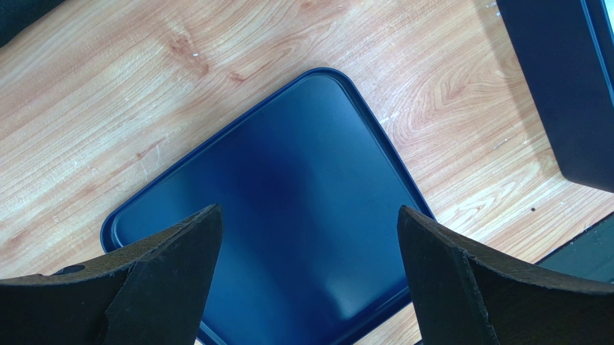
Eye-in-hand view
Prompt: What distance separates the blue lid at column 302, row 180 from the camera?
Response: approx. 21.2 cm

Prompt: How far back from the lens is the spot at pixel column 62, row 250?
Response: approx. 19.5 cm

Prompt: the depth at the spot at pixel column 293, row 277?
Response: approx. 22.9 cm

